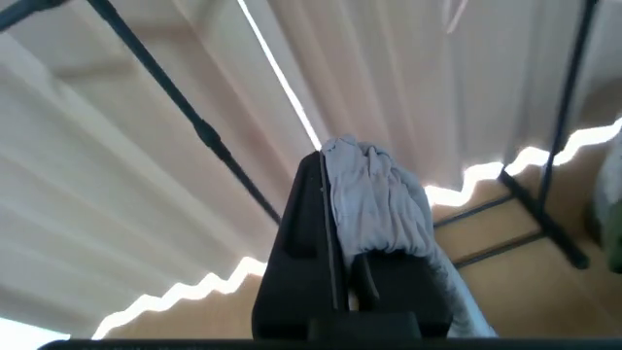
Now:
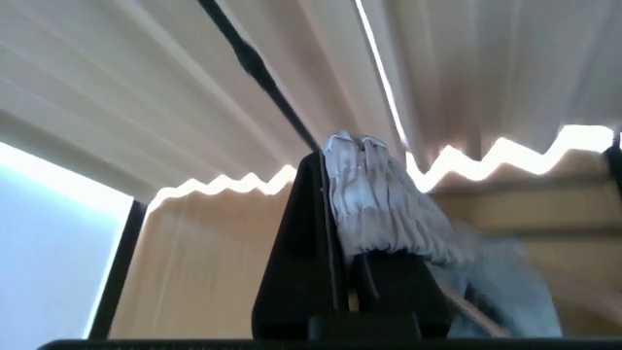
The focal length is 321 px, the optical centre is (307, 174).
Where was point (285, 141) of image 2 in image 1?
[239, 227]
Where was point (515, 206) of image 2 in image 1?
[456, 239]
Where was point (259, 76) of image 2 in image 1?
[217, 148]
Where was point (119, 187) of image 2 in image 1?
[51, 326]
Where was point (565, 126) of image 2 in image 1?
[469, 167]
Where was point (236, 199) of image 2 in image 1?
[193, 308]
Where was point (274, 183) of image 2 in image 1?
[233, 279]
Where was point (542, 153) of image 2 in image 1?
[460, 190]
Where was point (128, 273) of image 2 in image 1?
out of view
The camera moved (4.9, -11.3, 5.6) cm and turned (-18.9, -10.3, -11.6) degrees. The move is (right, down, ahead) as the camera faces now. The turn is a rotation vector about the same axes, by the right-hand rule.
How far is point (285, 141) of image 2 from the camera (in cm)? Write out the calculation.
Same point in image 1: (239, 227)
Lens distortion: small
With the camera's turn undone = (239, 227) rotated by (18.9, 10.3, 11.6) degrees = (299, 112)
Shift in y = 112 − 141 = -29 px
Pixels from centre = 112 − 174 = -62 px
Depth = (focal length × move down − pixels from centre × move ahead) ÷ shift = (321 × (-11.3) − (-62) × 5.6) ÷ (-29) = (-3627.3 − (-347.2)) ÷ (-29) = -3280.1 ÷ (-29) = 113.1 cm
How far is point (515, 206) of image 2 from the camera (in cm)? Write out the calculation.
Same point in image 1: (456, 239)
Lens distortion: small
With the camera's turn undone = (456, 239) rotated by (18.9, 10.3, 11.6) degrees = (521, 171)
Shift in y = 171 − 206 = -35 px
Pixels from centre = 171 − 174 = -3 px
Depth = (focal length × move down − pixels from centre × move ahead) ÷ shift = (321 × (-11.3) − (-3) × 5.6) ÷ (-35) = (-3627.3 − (-16.8)) ÷ (-35) = -3610.5 ÷ (-35) = 103.2 cm
